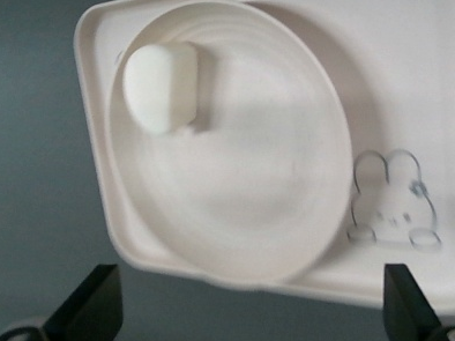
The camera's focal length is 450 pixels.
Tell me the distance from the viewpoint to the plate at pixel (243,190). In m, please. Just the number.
0.324
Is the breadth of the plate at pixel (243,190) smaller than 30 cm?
Yes
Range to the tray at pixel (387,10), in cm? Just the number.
26.0
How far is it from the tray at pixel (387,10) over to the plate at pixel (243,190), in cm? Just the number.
15.8
